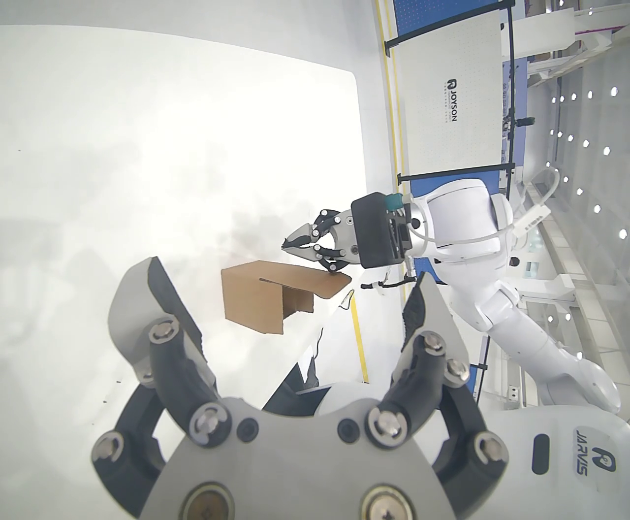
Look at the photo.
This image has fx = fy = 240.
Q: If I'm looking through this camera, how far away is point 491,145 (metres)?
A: Approximately 2.3 metres.
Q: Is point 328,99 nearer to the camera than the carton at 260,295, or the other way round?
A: The carton at 260,295.
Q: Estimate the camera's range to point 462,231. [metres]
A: Approximately 0.3 metres.
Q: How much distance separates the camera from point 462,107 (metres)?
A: Approximately 2.3 metres.
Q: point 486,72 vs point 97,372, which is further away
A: Point 486,72.
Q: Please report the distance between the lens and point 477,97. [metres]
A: Approximately 2.2 metres.
